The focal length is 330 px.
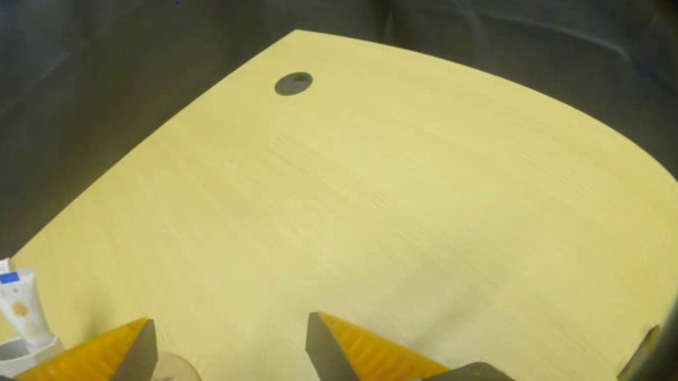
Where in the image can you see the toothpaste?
(18, 302)

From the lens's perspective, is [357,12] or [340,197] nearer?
[340,197]

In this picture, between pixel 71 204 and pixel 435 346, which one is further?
pixel 71 204

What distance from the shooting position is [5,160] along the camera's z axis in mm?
306

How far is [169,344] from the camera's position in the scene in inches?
9.10

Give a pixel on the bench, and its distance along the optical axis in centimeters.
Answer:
(383,216), 27.4 centimeters

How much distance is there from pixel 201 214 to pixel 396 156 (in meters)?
0.207

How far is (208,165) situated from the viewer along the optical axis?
375 mm

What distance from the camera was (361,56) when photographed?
446 mm

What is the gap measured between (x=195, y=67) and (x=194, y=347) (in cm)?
46.3

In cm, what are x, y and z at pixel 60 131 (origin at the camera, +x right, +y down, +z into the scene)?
(-39.4, -11.0, 35.5)

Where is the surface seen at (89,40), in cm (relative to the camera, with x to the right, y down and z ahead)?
(-31.2, -24.9, 31.9)

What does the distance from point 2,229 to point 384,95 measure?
0.649 meters

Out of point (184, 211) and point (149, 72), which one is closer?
point (184, 211)

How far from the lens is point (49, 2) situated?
9.56 inches

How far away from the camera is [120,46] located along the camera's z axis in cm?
36.0

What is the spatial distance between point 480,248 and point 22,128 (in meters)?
0.571

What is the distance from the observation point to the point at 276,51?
52.9 centimetres

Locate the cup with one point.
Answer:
(13, 353)

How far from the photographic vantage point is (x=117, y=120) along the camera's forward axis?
41.6 cm
